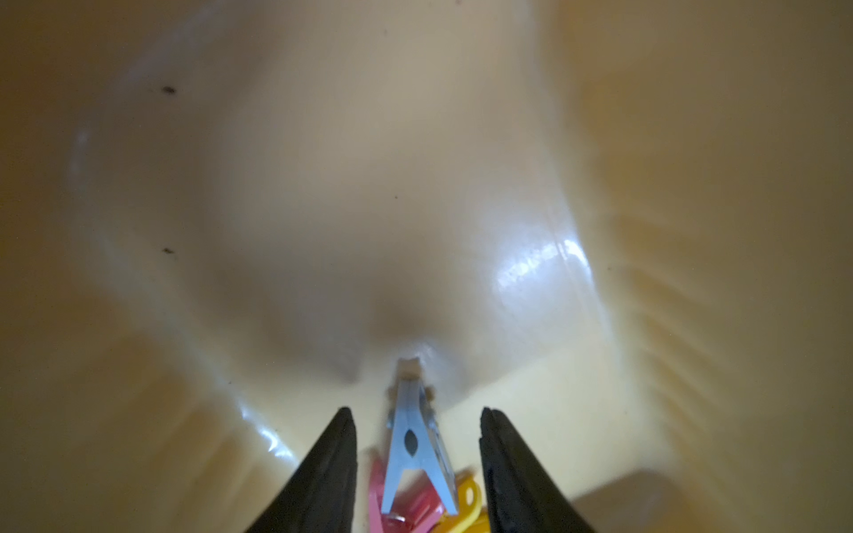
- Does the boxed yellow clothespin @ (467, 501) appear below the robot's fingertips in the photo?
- Yes.
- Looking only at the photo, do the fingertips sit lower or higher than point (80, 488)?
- The fingertips are higher in the photo.
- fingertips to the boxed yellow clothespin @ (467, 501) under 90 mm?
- yes
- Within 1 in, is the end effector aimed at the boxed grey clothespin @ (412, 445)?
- yes
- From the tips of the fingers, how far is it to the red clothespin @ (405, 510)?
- The fingertips are 54 mm from the red clothespin @ (405, 510).
